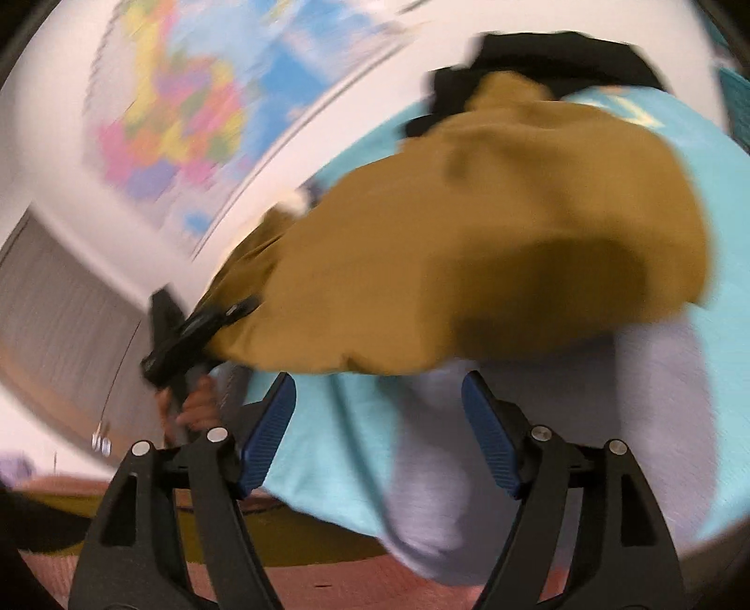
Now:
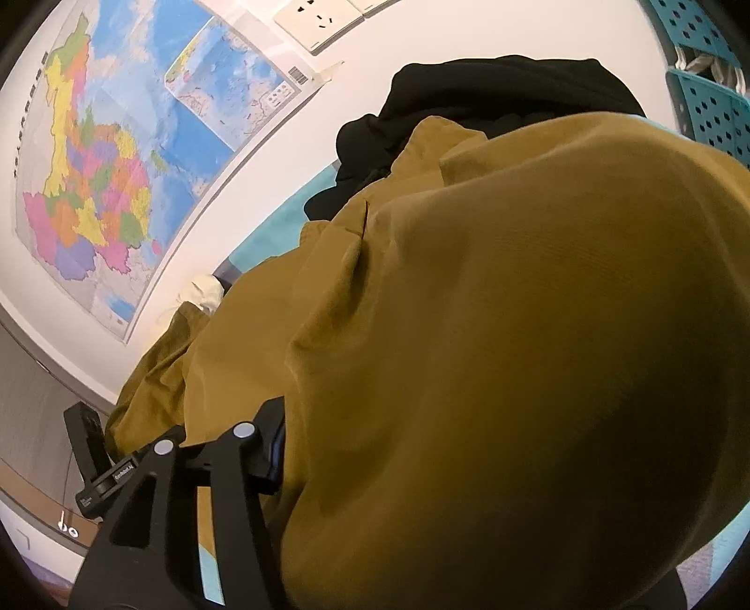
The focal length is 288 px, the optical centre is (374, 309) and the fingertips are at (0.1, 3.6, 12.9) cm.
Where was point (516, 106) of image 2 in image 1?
[566, 71]
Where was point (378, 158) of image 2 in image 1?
[460, 98]
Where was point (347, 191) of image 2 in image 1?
[433, 120]
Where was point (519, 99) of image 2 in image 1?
[569, 66]
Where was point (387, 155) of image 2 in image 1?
[469, 96]
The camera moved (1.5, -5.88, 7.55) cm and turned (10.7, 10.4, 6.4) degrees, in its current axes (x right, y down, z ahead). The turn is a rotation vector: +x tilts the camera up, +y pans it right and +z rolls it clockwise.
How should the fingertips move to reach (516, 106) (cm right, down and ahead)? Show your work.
In image 1: (566, 71)
Lens distortion: too large to triangulate
Estimated depth ≈ 17.1 cm
Right of the camera ≈ 11.7 cm
Down from the camera ≈ -16.7 cm
Offset = (right, down, depth) − fingertips = (11.7, -16.7, 17.1) − (0.1, 3.6, 12.9) = (11.6, -20.3, 4.2) cm
Between the fingers? no
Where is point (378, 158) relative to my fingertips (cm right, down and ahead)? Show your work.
In image 1: (460, 98)
Lens distortion: too large to triangulate
Estimated depth ≈ 24.0 cm
Right of the camera ≈ 0.3 cm
Down from the camera ≈ -13.9 cm
Offset = (right, down, depth) − fingertips = (0.3, -13.9, 24.0) − (0.1, 3.6, 12.9) = (0.2, -17.5, 11.1) cm
Between the fingers? no
